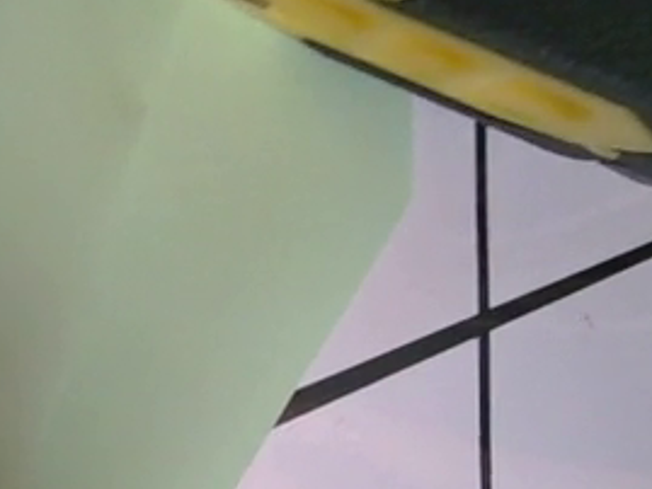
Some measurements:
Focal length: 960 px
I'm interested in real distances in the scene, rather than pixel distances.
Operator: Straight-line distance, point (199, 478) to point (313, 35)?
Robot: ~2.2 inches
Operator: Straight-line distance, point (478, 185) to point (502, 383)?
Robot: ~1.5 inches
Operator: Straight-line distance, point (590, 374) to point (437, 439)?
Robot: ~2.3 inches
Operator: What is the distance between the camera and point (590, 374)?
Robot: ~8.3 inches
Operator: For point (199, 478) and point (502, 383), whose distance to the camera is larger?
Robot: point (502, 383)
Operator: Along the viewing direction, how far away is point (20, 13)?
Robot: ~3.8 inches
